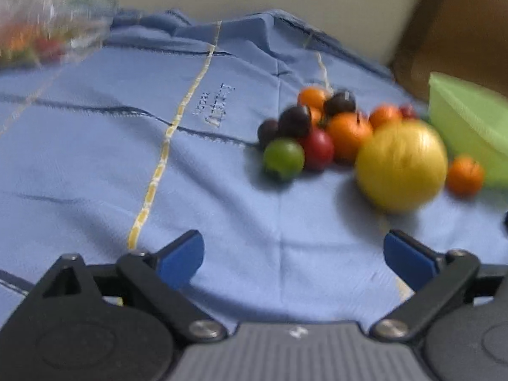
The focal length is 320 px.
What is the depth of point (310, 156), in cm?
22.7
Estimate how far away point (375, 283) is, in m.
0.173
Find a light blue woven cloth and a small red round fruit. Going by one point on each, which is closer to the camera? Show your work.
Light blue woven cloth: pixel (78, 145), depth ≈ 18.8 cm
Small red round fruit: pixel (317, 148), depth ≈ 22.7 cm
Comparison: 18.8 < 22.7
Closer: light blue woven cloth
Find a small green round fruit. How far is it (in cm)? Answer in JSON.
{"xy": [284, 159], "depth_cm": 20.8}
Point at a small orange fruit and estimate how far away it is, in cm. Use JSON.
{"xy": [464, 176], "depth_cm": 25.5}
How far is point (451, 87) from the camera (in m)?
0.387
